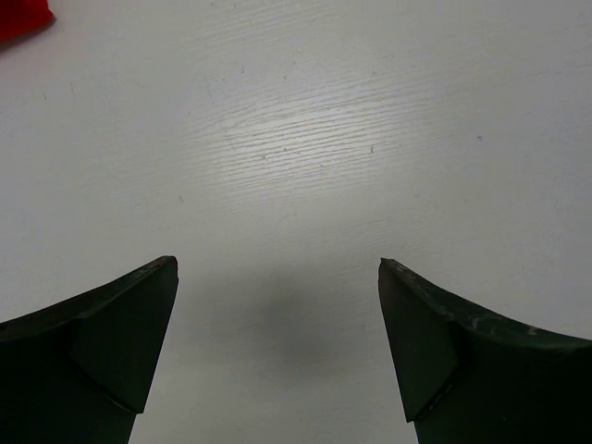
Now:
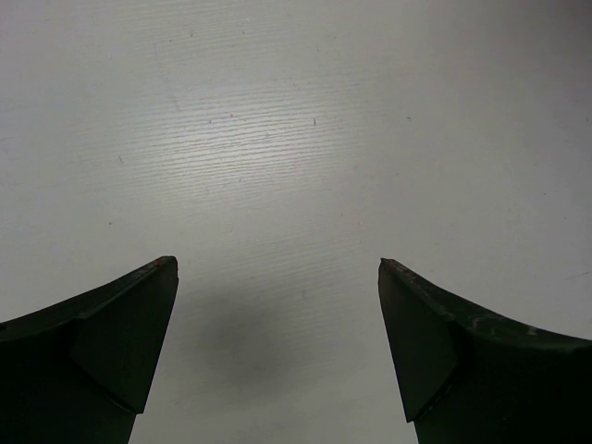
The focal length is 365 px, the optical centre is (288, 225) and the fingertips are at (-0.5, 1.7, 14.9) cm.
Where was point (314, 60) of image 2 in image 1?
[371, 83]
